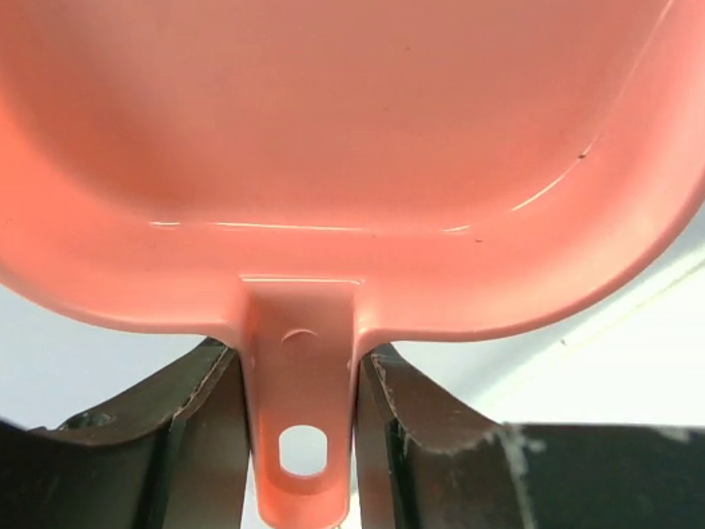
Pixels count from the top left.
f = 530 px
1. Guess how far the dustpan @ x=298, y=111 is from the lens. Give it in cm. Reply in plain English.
In camera coordinates, the dustpan @ x=298, y=111 has a depth of 10.7 centimeters.
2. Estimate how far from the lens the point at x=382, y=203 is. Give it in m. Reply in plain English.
Looking through the camera, the point at x=382, y=203 is about 0.121 meters away.
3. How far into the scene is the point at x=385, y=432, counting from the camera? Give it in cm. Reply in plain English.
From the lens, the point at x=385, y=432 is about 6.9 centimeters away.
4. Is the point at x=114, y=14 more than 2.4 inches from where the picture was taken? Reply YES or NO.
YES
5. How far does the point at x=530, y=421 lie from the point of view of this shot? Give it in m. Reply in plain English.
In camera coordinates, the point at x=530, y=421 has a depth of 0.617 meters.
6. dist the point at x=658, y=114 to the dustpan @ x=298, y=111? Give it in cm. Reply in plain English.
The estimated distance from the dustpan @ x=298, y=111 to the point at x=658, y=114 is 6.6 centimeters.
